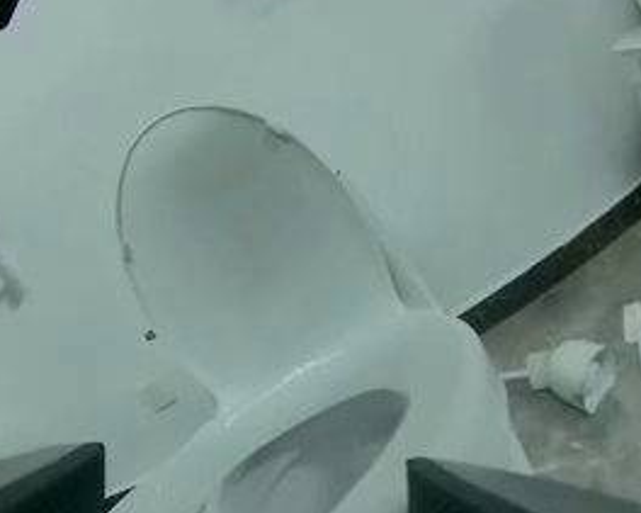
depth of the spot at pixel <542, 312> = 86.5 centimetres.
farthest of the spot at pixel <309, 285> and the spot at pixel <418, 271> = The spot at pixel <418, 271>.
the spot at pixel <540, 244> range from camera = 87.7 centimetres.
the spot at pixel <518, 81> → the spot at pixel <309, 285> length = 68.0 centimetres.
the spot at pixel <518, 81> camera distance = 76.0 centimetres.
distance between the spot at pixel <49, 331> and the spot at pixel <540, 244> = 132.4 centimetres.
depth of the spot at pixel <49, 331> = 84.0 centimetres.
